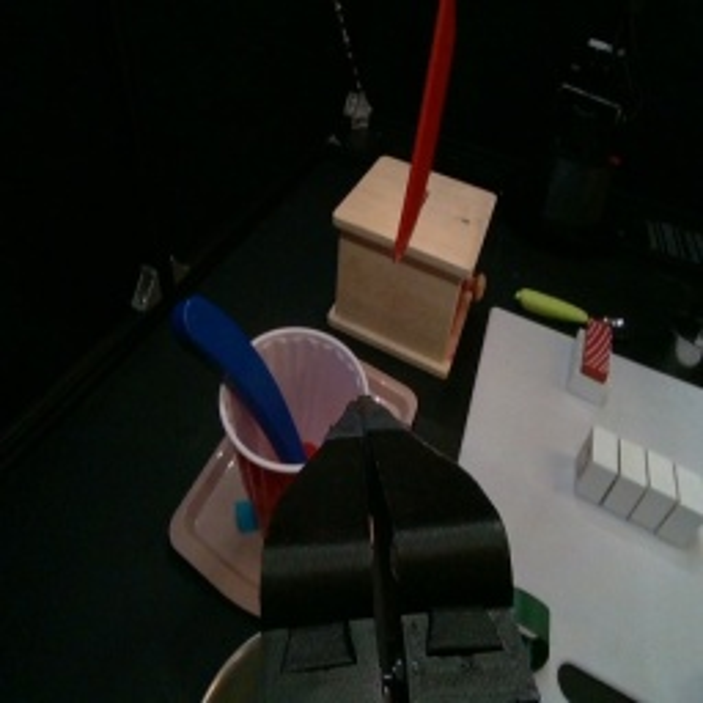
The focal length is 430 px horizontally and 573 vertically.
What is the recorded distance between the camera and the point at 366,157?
30.33 inches

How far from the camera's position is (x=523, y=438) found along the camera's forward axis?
429 millimetres

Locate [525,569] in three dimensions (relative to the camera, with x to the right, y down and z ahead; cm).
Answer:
(14.0, 13.0, 34.6)

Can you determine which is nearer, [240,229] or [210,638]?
[210,638]

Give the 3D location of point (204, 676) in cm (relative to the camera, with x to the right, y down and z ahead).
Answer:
(-9.8, 15.9, 28.2)

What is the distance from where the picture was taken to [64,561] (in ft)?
1.035

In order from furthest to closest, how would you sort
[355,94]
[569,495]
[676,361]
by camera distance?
1. [355,94]
2. [676,361]
3. [569,495]

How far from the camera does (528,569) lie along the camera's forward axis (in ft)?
1.136

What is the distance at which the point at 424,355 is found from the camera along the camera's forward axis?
474 mm

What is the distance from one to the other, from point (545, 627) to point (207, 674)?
0.228 m

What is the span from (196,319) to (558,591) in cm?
31.1

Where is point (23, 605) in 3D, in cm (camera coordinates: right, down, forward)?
(-22.8, 13.0, 29.6)

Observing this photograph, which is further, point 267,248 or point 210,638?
point 267,248

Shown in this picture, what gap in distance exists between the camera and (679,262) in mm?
661

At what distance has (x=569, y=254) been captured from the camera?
25.92 inches

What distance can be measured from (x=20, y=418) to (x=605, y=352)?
0.576m

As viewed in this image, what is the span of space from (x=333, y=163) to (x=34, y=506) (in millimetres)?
593

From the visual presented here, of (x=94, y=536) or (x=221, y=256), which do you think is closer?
(x=94, y=536)

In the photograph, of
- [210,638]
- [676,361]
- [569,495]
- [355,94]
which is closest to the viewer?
[210,638]

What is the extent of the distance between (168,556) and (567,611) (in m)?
0.307

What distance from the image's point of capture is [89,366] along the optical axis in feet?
1.344

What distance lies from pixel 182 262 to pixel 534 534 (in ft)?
1.445

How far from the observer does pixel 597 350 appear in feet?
1.547
